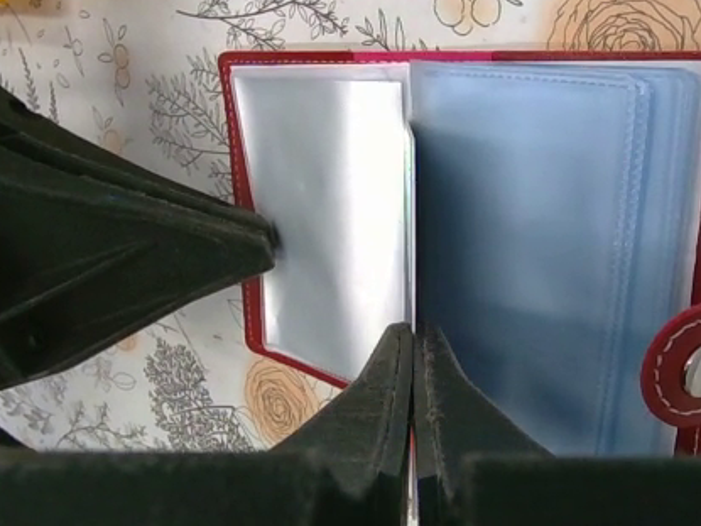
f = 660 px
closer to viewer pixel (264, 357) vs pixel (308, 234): pixel (308, 234)
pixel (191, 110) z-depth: 240 mm
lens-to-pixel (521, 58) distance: 152 mm
